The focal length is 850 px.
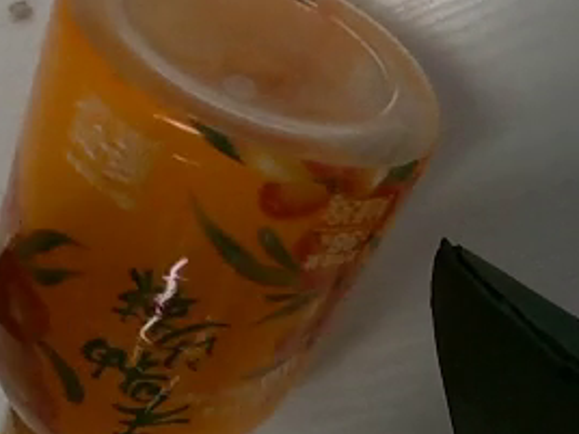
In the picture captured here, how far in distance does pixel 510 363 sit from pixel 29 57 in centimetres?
13.4

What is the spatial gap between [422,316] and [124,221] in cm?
8.9

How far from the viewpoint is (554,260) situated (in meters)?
0.18

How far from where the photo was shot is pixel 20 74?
19.6 centimetres

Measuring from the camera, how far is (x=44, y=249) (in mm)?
126

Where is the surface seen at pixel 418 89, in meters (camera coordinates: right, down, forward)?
(0.021, -0.021, 0.142)

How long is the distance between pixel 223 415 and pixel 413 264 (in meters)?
0.06

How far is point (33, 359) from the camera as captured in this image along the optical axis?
0.443 ft

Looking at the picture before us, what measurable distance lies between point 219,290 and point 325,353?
7.9cm

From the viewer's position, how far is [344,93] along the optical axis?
131mm

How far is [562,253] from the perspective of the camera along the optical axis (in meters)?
0.17

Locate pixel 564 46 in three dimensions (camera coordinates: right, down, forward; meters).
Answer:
(0.053, -0.033, 0.164)

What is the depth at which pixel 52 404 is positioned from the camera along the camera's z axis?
13.8 centimetres

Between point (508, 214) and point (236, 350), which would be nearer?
point (236, 350)

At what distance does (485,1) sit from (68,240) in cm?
9.4

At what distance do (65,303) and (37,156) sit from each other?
0.02 m

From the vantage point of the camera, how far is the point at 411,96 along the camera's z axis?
0.14 metres

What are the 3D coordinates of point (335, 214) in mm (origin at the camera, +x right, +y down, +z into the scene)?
(6, 0, 118)

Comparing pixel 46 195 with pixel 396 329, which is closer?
pixel 46 195

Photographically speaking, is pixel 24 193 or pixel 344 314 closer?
pixel 24 193

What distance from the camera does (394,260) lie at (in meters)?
0.18
